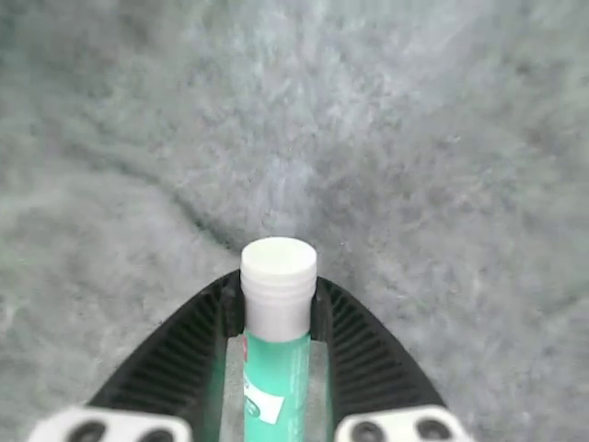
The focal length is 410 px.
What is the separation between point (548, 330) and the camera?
16.5 centimetres

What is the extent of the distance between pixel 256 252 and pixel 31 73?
9.4cm

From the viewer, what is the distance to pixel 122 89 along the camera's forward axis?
0.445 feet

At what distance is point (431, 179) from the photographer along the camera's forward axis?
0.145 metres

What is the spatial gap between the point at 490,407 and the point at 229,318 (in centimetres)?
12.8

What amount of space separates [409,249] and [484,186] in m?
0.034

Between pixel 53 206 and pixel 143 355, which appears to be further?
pixel 53 206

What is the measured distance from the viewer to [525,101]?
0.136 m

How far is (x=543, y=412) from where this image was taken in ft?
0.580

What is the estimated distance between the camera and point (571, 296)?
160 millimetres

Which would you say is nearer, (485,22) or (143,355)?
(143,355)

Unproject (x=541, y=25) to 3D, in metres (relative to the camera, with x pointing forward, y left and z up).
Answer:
(0.129, -0.074, 0.061)

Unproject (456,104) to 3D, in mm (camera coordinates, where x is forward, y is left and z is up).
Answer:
(137, -51, 38)

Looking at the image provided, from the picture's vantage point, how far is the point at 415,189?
0.147m

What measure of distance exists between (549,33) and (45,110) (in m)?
0.164

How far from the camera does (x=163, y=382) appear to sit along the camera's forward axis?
0.288ft

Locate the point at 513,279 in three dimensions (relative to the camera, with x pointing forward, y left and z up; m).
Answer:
(0.158, -0.080, -0.022)

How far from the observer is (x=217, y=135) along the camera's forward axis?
14.0 centimetres

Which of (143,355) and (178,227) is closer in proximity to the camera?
(143,355)

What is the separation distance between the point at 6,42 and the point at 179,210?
0.075 m

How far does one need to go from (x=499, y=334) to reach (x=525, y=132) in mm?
79
